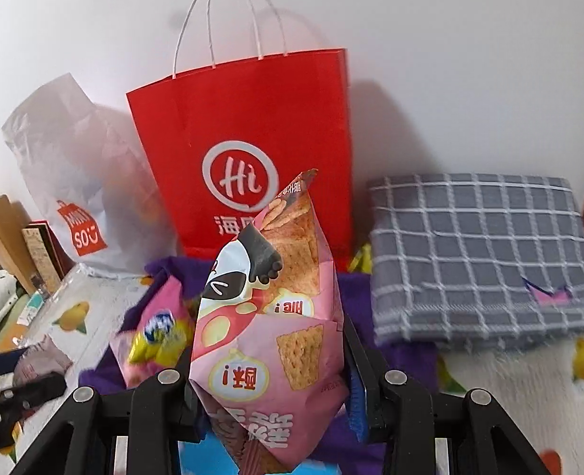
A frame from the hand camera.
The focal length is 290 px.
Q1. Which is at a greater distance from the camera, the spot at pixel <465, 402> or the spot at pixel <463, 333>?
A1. The spot at pixel <463, 333>

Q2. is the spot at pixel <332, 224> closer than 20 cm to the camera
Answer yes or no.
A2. No

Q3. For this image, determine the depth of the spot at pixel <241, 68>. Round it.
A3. 23 cm

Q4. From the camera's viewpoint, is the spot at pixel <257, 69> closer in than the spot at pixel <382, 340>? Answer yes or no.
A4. Yes

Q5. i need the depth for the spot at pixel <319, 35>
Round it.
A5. 31 cm

